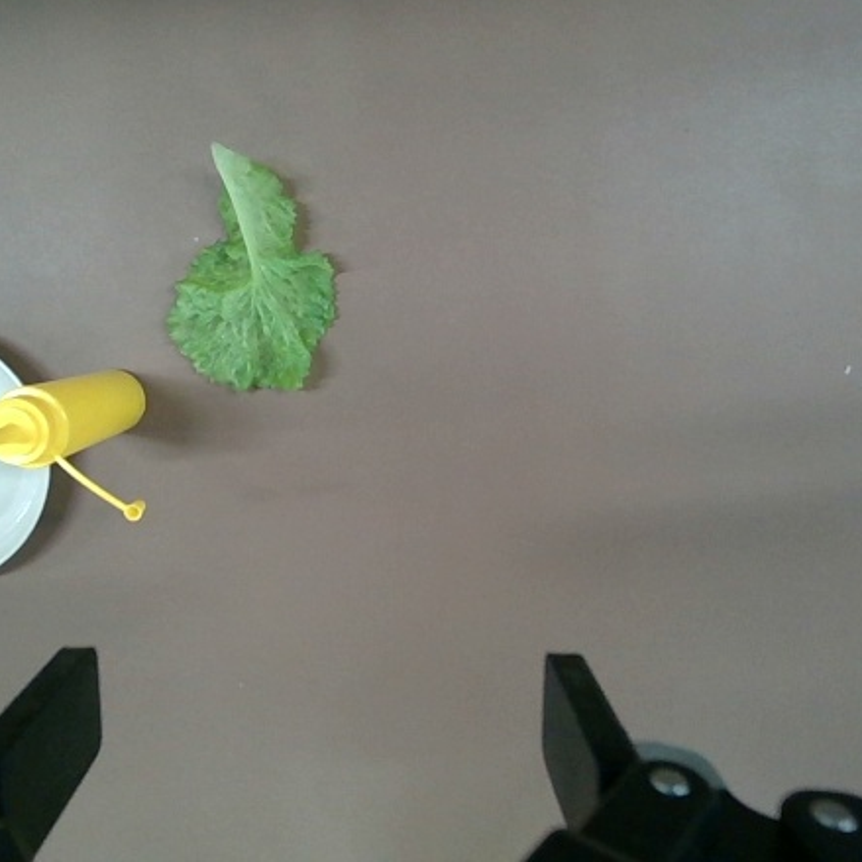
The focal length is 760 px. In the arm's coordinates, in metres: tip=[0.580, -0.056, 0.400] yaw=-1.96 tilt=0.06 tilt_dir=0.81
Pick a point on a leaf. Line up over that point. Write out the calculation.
Leaf: at (252, 311)
Spot straight below the gripper: (386, 422)
Error right in the picture ≈ -0.095 m
Error up in the picture ≈ 0.083 m
Picture right, in the arm's axes = (cos(yaw), sin(yaw)) = (cos(-1.96), sin(-1.96)) = (-0.379, -0.925)
Picture up, in the arm's axes = (-sin(yaw), cos(yaw)) = (0.925, -0.379)
Move = error right * picture right + error up * picture up = -0.095 * (-0.379, -0.925) + 0.083 * (0.925, -0.379) = (0.113, 0.056) m
Goal = tip + move = (0.580, -0.056) + (0.113, 0.056) = (0.693, 0.000) m
Length of the move = sqrt(0.113^2 + 0.056^2) = 0.126 m
Lined up before moving (within 0.02 m)? 0.126 >= 0.02, so no
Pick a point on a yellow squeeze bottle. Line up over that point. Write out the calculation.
Yellow squeeze bottle: at (40, 425)
Spot straight below the gripper: (386, 422)
Error right in the picture ≈ -0.187 m
Error up in the picture ≈ 0.021 m
Picture right, in the arm's axes = (cos(yaw), sin(yaw)) = (cos(-1.96), sin(-1.96)) = (-0.379, -0.925)
Picture up, in the arm's axes = (-sin(yaw), cos(yaw)) = (0.925, -0.379)
Move = error right * picture right + error up * picture up = -0.187 * (-0.379, -0.925) + 0.021 * (0.925, -0.379) = (0.090, 0.165) m
Goal = tip + move = (0.580, -0.056) + (0.090, 0.165) = (0.670, 0.109) m
Length of the move = sqrt(0.090^2 + 0.165^2) = 0.188 m
Lined up before moving (within 0.02 m)? 0.188 >= 0.02, so no
